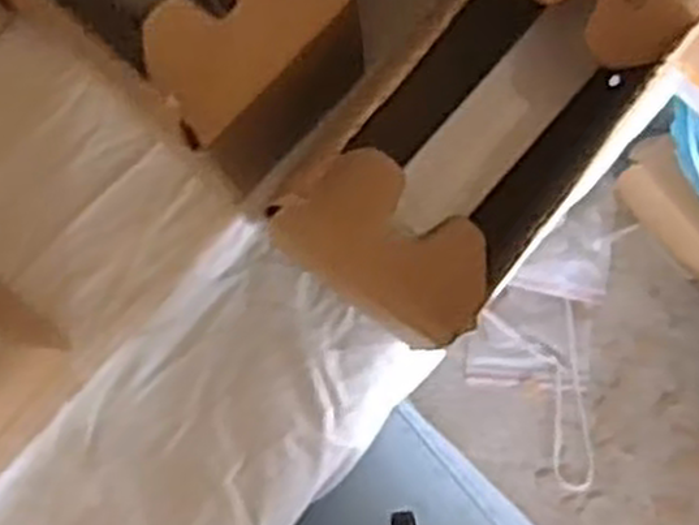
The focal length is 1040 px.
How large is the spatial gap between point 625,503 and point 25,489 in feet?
2.54

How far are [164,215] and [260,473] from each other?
0.443 feet

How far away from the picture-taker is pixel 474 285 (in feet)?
1.31

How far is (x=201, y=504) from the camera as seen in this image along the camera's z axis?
509 millimetres

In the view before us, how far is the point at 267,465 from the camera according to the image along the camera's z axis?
517mm

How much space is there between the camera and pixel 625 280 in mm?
1142

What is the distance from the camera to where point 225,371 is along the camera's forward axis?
1.716ft

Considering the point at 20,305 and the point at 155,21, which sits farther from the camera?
the point at 20,305

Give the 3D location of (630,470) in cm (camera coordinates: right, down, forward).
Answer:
(31.4, 23.2, 111.8)

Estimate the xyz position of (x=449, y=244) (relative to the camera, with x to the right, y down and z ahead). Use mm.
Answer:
(40, -7, 400)

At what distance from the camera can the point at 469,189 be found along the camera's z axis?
0.47 metres

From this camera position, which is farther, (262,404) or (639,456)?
(639,456)

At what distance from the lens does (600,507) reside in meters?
1.11

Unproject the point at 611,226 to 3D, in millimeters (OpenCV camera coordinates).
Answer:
(293, -40, 1134)

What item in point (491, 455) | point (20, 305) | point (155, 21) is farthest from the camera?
point (491, 455)

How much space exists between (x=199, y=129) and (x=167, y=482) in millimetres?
191

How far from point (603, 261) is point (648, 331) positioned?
0.10 meters

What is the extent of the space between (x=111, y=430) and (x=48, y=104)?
0.542 feet

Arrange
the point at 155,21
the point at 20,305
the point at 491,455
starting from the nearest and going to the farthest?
the point at 155,21, the point at 20,305, the point at 491,455

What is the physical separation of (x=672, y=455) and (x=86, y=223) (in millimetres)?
813

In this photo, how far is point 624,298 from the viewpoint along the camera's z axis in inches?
44.96

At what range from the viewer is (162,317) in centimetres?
51.6

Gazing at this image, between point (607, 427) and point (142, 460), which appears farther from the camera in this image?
point (607, 427)
